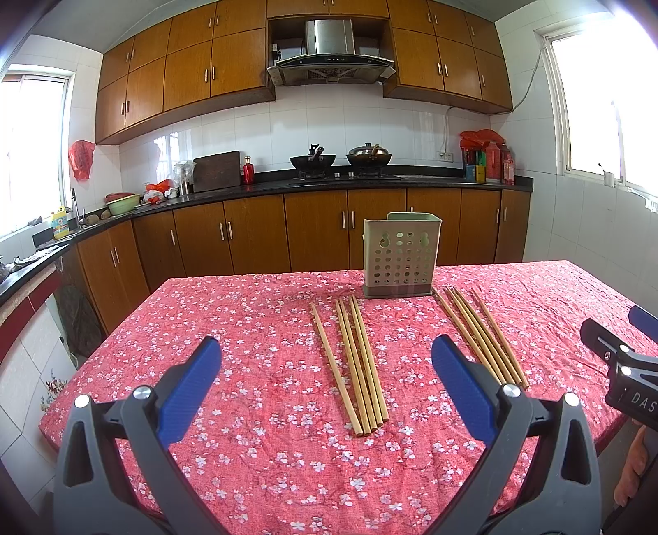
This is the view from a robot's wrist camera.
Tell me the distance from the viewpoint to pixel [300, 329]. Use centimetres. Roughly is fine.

That's 37 cm.

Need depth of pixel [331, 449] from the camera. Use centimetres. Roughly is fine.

Around 19 cm.

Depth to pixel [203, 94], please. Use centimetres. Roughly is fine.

128 cm or so.

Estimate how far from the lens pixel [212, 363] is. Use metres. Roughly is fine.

It's 0.10 m away.

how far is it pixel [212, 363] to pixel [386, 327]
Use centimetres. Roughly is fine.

Best guess: 30 cm.

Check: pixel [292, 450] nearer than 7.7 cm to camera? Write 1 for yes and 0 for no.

0

